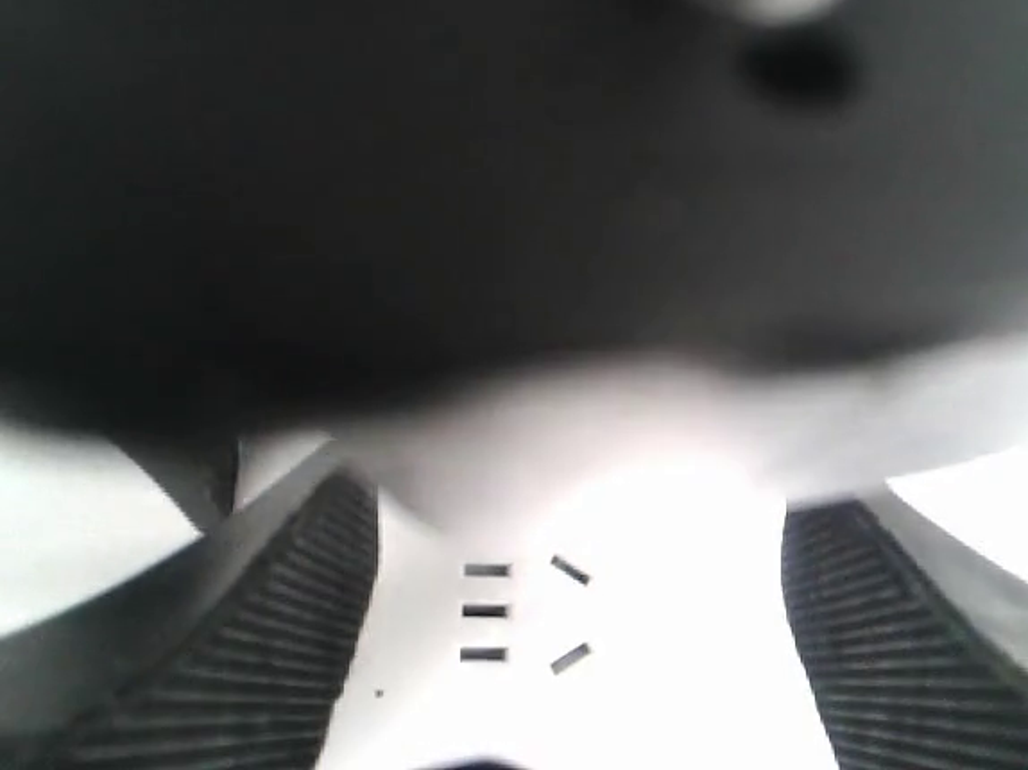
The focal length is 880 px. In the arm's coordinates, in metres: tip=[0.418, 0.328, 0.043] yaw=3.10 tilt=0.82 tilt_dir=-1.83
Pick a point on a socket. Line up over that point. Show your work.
Socket: at (518, 613)
Going straight down, the gripper lands at: (531, 586)
Gap right in the picture: about -0.002 m
Gap up in the picture: about -0.004 m
Picture right, in the arm's axes = (cos(yaw), sin(yaw)) = (cos(3.10), sin(3.10)) = (-0.999, 0.042)
Picture up, in the arm's axes = (-sin(yaw), cos(yaw)) = (-0.042, -0.999)
Move = gap right * picture right + gap up * picture up = -0.002 * (-0.999, 0.042) + (-0.004) * (-0.042, -0.999) = (0.002, 0.004) m
Target = tip + move = (0.418, 0.328) + (0.002, 0.004) = (0.420, 0.332) m
Distance to move = sqrt(0.002^2 + 0.004^2) = 0.004 m
Lined up already (within 0.02 m)? 0.004 < 0.02, so yes
